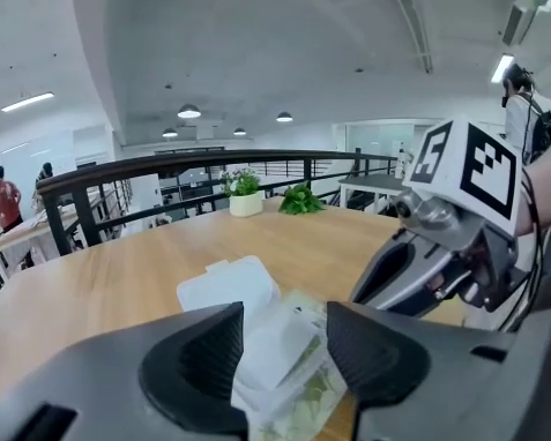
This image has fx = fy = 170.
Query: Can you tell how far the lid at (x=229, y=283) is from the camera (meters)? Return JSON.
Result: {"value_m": 0.16}
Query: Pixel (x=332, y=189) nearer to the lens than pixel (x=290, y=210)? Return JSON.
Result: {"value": false}
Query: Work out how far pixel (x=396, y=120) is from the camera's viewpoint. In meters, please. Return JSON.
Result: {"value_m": 4.05}
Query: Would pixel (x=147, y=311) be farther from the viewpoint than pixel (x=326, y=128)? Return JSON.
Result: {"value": false}
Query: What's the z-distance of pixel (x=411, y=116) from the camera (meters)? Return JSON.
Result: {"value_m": 3.62}
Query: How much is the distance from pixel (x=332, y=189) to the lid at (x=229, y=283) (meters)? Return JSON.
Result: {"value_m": 1.90}
